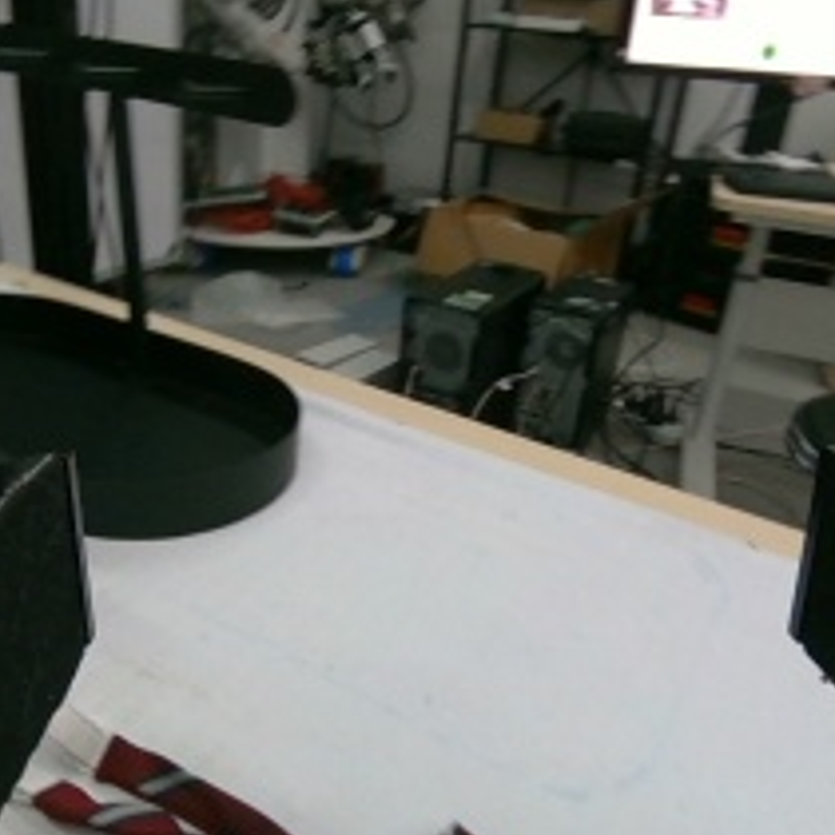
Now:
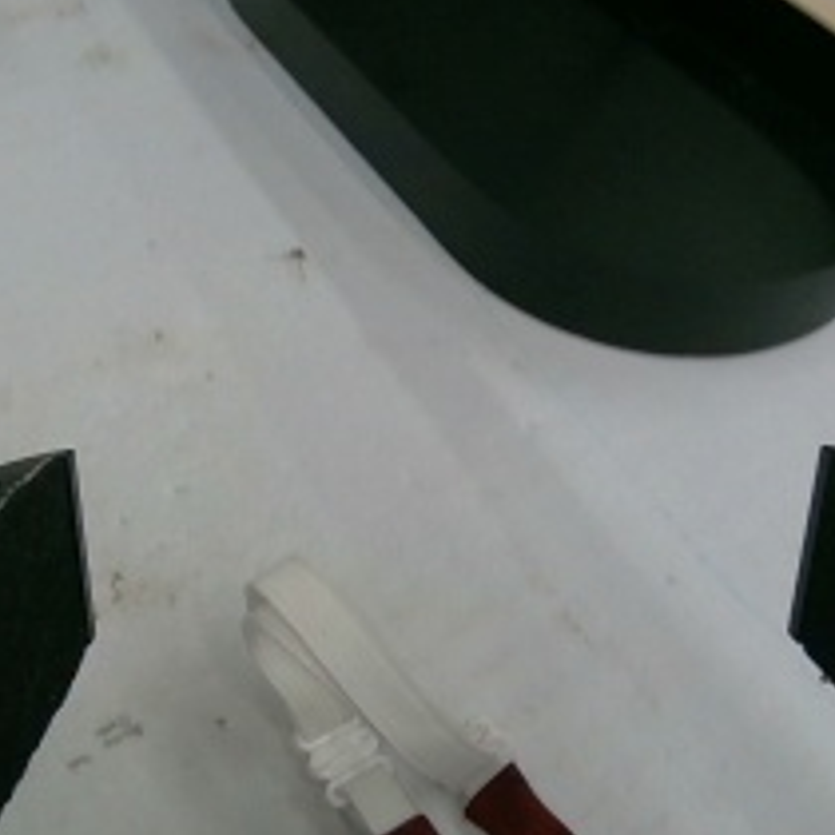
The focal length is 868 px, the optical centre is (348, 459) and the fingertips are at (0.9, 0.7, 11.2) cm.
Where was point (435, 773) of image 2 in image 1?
[80, 753]
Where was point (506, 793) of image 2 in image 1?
[117, 752]
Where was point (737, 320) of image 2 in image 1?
[211, 502]
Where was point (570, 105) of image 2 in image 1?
[100, 427]
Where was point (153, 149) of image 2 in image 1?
out of view
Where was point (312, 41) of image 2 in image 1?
out of view
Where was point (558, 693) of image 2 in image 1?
[144, 707]
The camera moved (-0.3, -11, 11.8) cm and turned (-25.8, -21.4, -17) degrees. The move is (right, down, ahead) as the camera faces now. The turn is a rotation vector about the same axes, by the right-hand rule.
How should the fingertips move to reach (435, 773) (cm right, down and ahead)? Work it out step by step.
Same point in image 1: (80, 753)
Lens distortion: small
Corrected for the turn = (80, 753) rotated by (25.8, 21.4, 17) degrees = (405, 311)
Shift in y = 311 - 773 = -462 px
Pixels from centre = 311 - 459 = -148 px
Depth = (focal length * move down - pixels from centre * move ahead) / shift = (868 * (-11) - (-148) * 11.8) / (-462) = (-9548 - (-1746.4)) / (-462) = -7801.6 / (-462) = 16.9 cm
Right of the camera = (x - centre x) * depth / focal length = (435 - 348) * 16.9 / 868 = 1.7 cm
Down from the camera = (y - centre y) * depth / focal length = (773 - 459) * 16.9 / 868 = 6.1 cm
Offset = (right, down, depth) - fingertips = (1.7, 6.1, 16.9) - (0.9, 0.7, 11.2) = (0.8, 5.4, 5.7) cm
Would the fingertips close on that exact spot? no
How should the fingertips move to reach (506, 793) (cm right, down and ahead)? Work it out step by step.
Same point in image 1: (117, 752)
Lens distortion: small
Corrected for the turn = (117, 752) rotated by (25.8, 21.4, 17) degrees = (437, 321)
Shift in y = 321 - 793 = -472 px
Pixels from centre = 321 - 459 = -138 px
Depth = (focal length * move down - pixels from centre * move ahead) / shift = (868 * (-11) - (-138) * 11.8) / (-472) = (-9548 - (-1628.4)) / (-472) = -7919.6 / (-472) = 16.8 cm
Right of the camera = (x - centre x) * depth / focal length = (506 - 348) * 16.8 / 868 = 3.1 cm
Down from the camera = (y - centre y) * depth / focal length = (793 - 459) * 16.8 / 868 = 6.5 cm
Offset = (right, down, depth) - fingertips = (3.1, 6.5, 16.8) - (0.9, 0.7, 11.2) = (2.2, 5.8, 5.6) cm
Would the fingertips close on that exact spot? no
